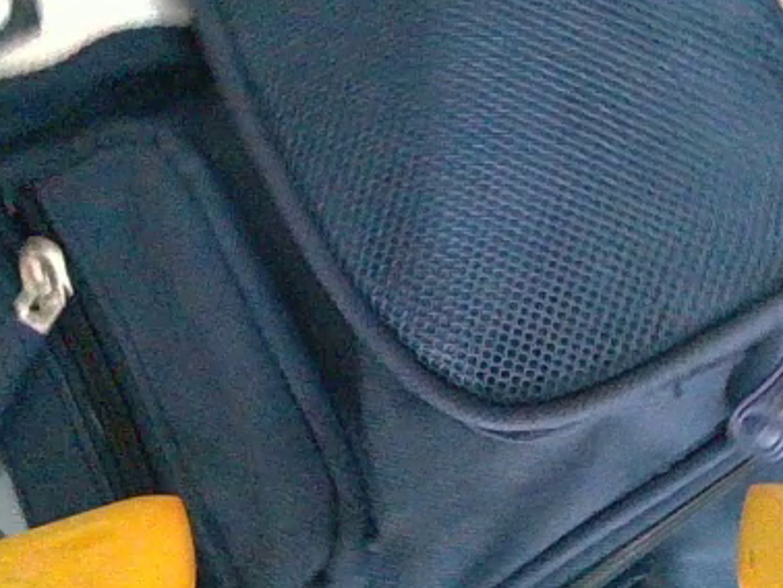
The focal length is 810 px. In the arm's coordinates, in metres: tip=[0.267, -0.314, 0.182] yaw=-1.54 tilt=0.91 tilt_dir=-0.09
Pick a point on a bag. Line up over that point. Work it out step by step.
Bag: at (566, 94)
Spot straight below the gripper: (407, 572)
Offset right in the image: about 0.023 m
Offset up in the image: about 0.077 m
Image right, in the arm's axes = (cos(yaw), sin(yaw)) = (cos(-1.54), sin(-1.54)) = (0.031, -1.000)
Image up, in the arm's axes = (-sin(yaw), cos(yaw)) = (1.000, 0.031)
Move = offset right * image right + offset up * image up = 0.023 * (0.031, -1.000) + 0.077 * (1.000, 0.031) = (0.078, -0.021) m
Goal = tip + move = (0.267, -0.314) + (0.078, -0.021) = (0.345, -0.335) m
Length of the move = sqrt(0.078^2 + (-0.021)^2) = 0.081 m
Lined up before the move (within 0.02 m)? 0.081 >= 0.02, so no
